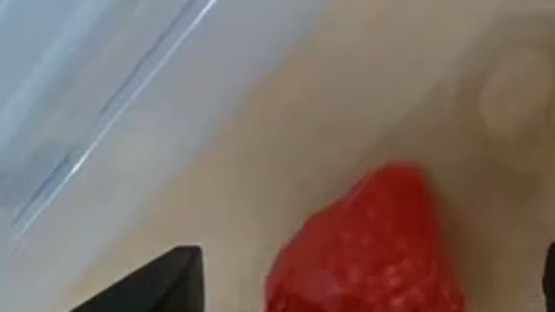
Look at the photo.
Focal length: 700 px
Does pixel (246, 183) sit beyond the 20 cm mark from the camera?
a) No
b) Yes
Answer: a
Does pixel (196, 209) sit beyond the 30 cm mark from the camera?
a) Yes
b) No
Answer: b
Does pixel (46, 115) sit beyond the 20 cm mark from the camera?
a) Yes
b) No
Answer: b
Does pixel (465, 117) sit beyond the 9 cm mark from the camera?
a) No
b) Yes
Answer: b
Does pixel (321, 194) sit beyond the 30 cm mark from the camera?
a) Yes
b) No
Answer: b
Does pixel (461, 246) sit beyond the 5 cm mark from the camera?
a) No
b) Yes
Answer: b
